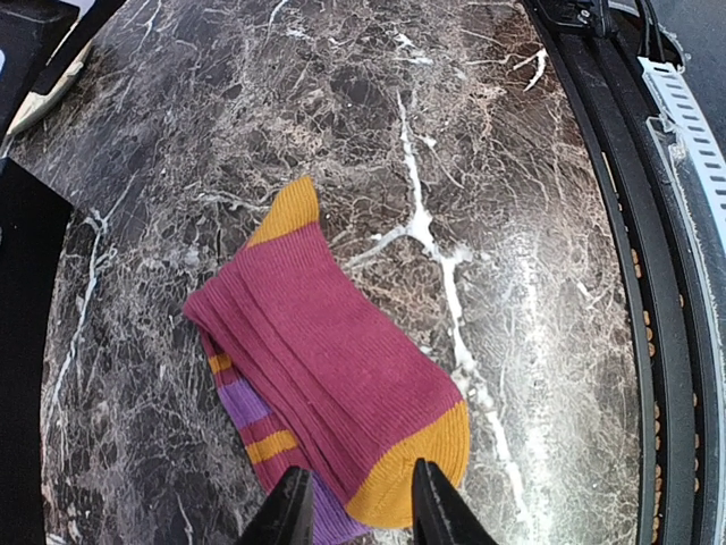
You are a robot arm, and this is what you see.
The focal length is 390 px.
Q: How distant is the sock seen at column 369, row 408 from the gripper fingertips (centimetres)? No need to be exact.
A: The sock seen at column 369, row 408 is 7 cm away.
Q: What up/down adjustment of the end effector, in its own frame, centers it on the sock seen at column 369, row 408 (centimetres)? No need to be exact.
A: Shift 3 cm down.
